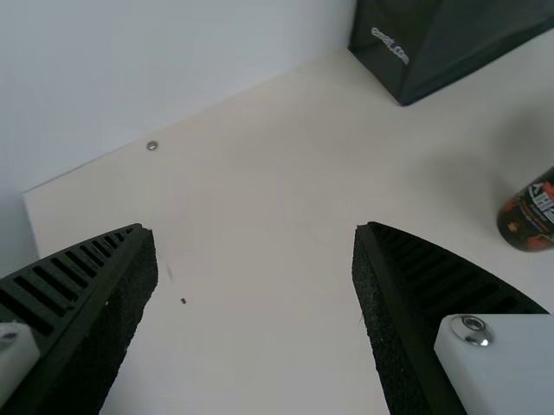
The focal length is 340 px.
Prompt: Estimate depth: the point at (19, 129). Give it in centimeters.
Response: Approximately 34.8 centimeters.

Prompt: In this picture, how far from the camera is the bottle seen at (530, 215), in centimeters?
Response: Looks like 32.8 centimeters.

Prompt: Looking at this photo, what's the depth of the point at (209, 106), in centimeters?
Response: That's 46.0 centimeters.

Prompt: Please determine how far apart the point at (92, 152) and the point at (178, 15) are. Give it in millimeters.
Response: Roughly 202 millimeters in a straight line.

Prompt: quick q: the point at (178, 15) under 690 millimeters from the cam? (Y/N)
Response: Y.

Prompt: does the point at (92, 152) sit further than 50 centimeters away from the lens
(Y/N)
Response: N.

